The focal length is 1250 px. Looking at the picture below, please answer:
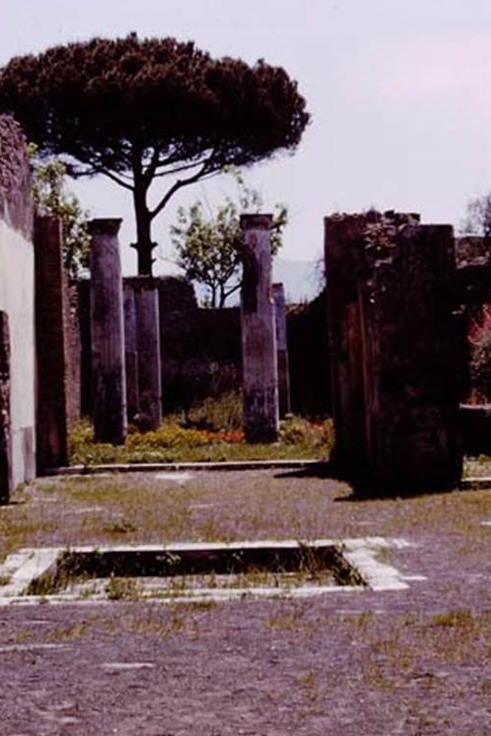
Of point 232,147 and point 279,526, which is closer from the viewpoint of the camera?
point 279,526

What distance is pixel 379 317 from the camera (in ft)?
42.5

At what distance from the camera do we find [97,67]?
112 ft

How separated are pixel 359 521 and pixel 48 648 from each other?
16.3 ft

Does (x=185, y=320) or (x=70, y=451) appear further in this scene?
(x=185, y=320)

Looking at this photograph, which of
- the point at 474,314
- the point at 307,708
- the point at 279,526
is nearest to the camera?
the point at 307,708

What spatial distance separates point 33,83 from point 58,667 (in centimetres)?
3092

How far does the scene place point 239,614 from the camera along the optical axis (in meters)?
6.06

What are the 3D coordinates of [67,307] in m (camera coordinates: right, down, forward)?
(-2.78, -0.94, 19.61)

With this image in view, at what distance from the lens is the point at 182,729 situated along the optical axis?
13.2 feet

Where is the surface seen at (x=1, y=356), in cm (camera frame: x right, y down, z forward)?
(-241, -12, 1238)

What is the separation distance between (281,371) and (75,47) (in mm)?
12448

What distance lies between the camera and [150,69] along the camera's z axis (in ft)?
111

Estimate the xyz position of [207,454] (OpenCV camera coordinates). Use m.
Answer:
(-0.53, 1.22, 17.65)

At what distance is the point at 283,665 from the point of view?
4900mm

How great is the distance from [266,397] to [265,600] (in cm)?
1379

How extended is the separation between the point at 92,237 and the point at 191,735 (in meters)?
18.1

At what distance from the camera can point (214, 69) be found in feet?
114

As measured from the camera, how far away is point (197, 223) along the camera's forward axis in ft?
138

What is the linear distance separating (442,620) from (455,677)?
1.09m

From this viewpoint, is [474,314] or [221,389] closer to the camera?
[474,314]

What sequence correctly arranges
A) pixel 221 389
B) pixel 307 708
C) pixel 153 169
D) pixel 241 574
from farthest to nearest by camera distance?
pixel 153 169 → pixel 221 389 → pixel 241 574 → pixel 307 708

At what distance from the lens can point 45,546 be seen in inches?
340
